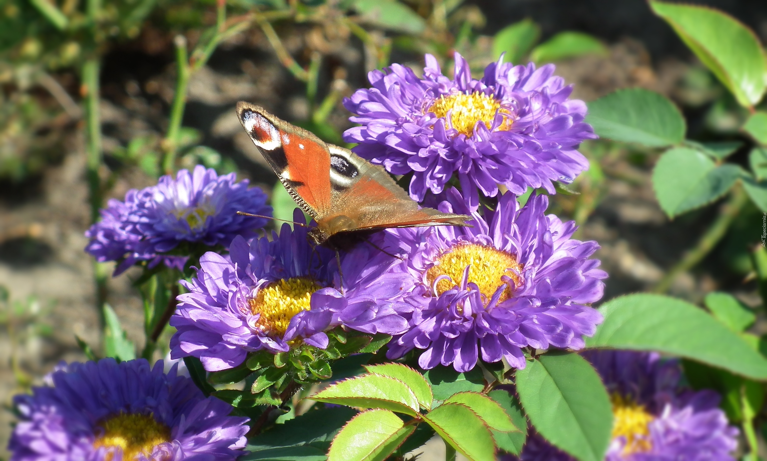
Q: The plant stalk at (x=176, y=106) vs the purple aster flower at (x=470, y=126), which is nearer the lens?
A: purple aster flower
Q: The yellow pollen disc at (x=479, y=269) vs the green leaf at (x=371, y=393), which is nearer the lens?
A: green leaf
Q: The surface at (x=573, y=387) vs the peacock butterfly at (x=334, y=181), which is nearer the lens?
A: surface at (x=573, y=387)
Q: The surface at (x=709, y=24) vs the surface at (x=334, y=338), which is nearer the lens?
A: surface at (x=334, y=338)
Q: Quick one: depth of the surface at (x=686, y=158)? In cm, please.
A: 25.3
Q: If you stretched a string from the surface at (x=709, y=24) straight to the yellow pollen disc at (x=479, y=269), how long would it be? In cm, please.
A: 11.2
